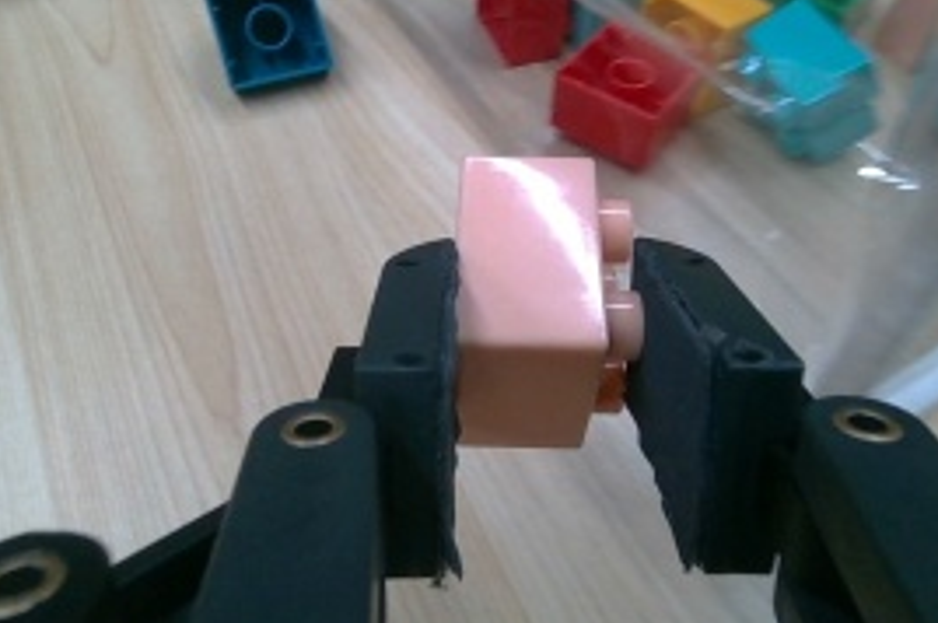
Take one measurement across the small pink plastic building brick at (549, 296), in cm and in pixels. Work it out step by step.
True span ≈ 4.2 cm
Edges: (549, 159), (549, 446)
Span in pixels = 446 − 159 = 287 px
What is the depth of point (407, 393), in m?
0.072
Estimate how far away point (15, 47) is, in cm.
25.1
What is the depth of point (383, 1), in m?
0.266
